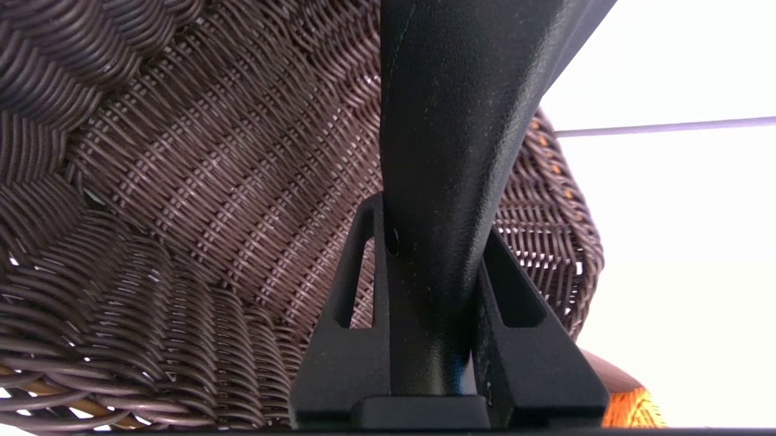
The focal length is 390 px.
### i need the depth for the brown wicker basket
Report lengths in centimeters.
19.0

